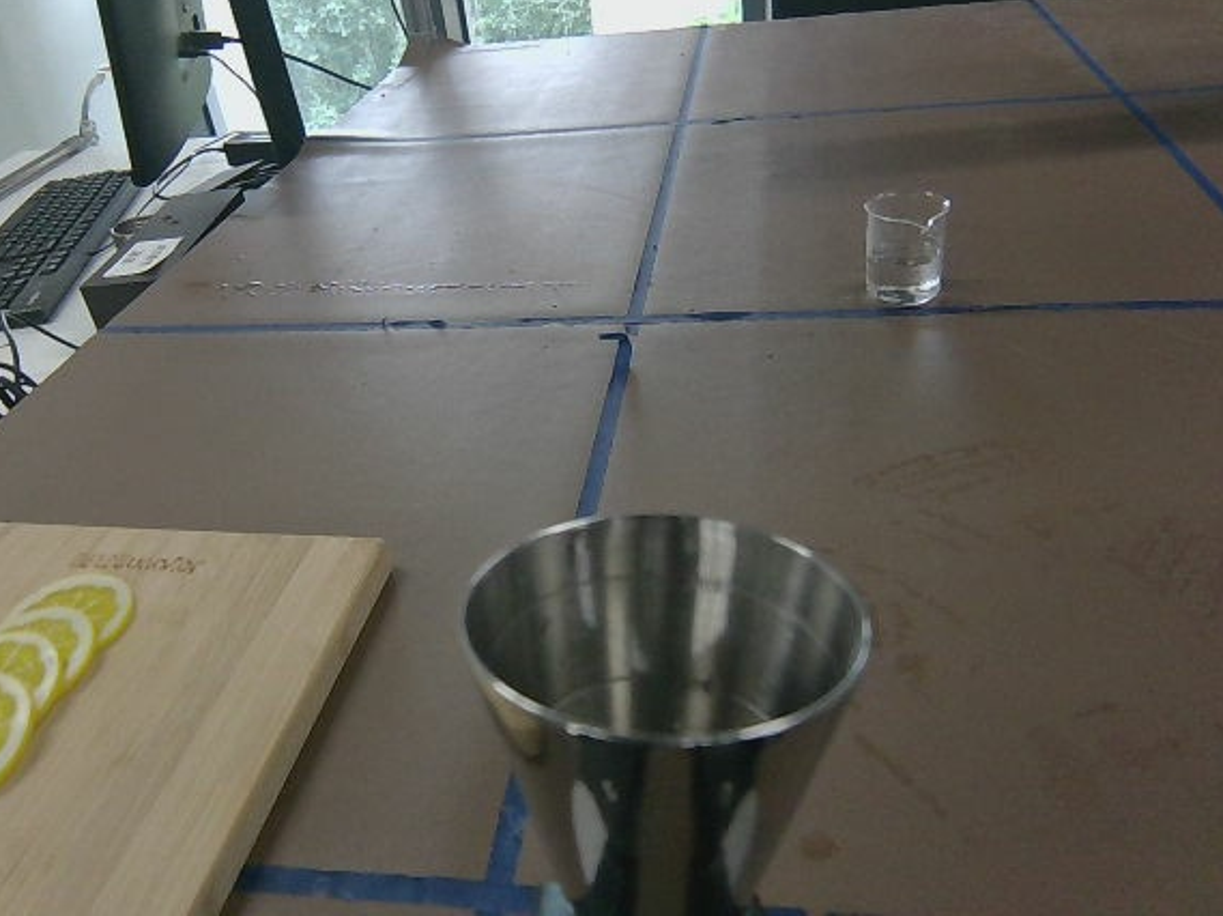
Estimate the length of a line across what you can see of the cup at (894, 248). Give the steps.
True size ≈ 4.7 cm
Edges: (865, 248), (944, 248)
Size in the image = 944 - 865 = 79 px
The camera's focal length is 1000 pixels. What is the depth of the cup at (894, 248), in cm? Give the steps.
Distance = focal length × true size / size in the image = 1000 × 4.7 / 79 = 59.5 cm
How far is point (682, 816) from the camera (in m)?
0.173
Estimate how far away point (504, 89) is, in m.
1.168
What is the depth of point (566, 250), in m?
0.764
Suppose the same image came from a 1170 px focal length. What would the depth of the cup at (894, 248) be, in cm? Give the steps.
Distance = focal length × true size / size in the image = 1170 × 4.7 / 79 = 69.6 cm
